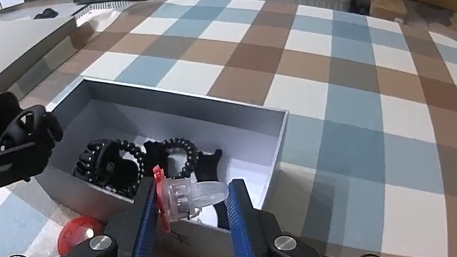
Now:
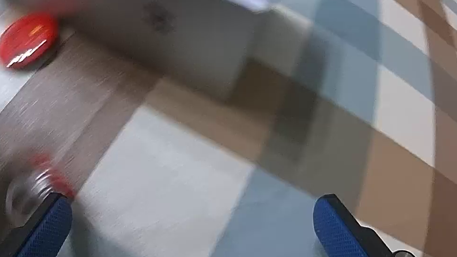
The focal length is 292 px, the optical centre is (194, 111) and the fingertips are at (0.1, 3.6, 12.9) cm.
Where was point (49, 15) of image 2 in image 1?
[91, 216]
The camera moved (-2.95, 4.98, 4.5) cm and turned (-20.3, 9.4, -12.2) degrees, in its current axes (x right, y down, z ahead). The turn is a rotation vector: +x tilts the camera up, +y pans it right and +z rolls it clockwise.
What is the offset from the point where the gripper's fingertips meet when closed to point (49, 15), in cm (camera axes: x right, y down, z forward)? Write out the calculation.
Match in image 1: (91, 216)
Lens distortion: too large to triangulate
Depth by eye ≈ 16.2 cm
Right of the camera ≈ -9.3 cm
Down from the camera ≈ -6.2 cm
Offset = (right, down, depth) - fingertips = (-9.3, -6.2, 16.2) - (0.1, 3.6, 12.9) = (-9.4, -9.8, 3.3) cm
Is that point where the fingertips would close? no
